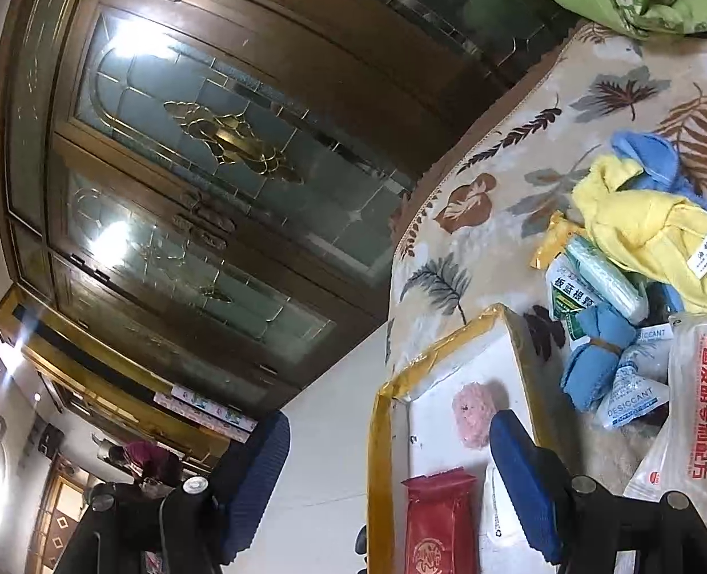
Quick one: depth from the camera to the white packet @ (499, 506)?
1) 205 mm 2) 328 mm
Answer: 1)
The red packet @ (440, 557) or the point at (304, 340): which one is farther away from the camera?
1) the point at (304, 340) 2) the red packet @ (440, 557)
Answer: 1)
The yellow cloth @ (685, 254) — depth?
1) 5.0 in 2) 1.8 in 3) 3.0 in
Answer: 1)
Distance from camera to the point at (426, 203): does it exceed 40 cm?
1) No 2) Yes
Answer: 2)
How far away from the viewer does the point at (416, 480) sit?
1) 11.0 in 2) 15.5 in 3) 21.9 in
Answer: 1)
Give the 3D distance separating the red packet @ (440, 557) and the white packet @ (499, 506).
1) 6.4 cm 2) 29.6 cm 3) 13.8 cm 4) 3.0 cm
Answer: 1)
